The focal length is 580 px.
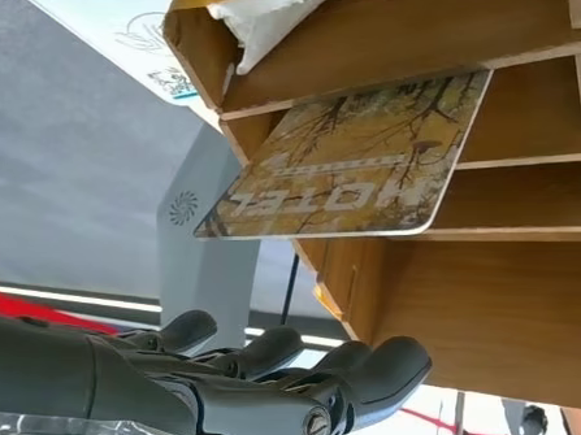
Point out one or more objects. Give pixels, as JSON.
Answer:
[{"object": "hotel key card", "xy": [351, 177]}]

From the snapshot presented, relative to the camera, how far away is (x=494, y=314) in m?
0.253

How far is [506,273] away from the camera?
26.0 centimetres

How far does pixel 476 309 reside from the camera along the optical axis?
0.257 meters

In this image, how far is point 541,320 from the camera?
24.3 cm

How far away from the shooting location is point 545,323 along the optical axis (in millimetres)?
241
